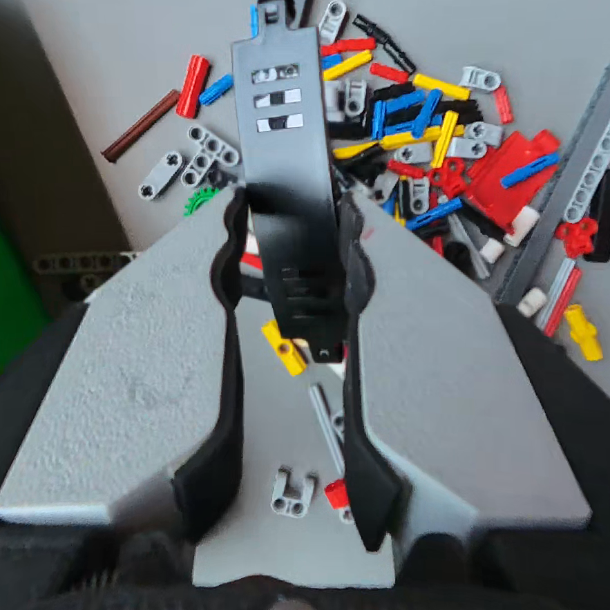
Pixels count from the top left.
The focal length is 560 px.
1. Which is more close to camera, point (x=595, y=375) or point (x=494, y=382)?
point (x=494, y=382)
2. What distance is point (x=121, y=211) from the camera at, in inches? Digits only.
9
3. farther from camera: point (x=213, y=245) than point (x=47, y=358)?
Yes.
